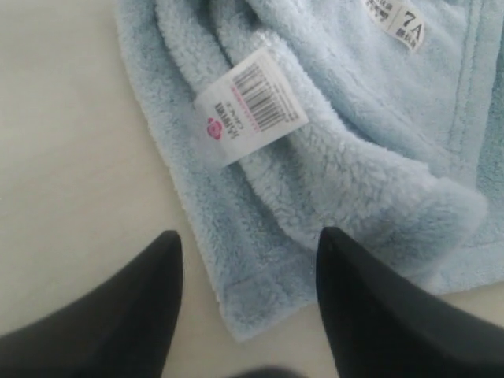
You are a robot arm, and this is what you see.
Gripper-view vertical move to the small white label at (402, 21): up
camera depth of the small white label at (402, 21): 20.5 cm
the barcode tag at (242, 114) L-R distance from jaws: left: 0.5 cm
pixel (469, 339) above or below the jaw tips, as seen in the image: below
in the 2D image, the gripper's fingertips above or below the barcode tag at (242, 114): below
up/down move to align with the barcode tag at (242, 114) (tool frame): up: 4.0 cm
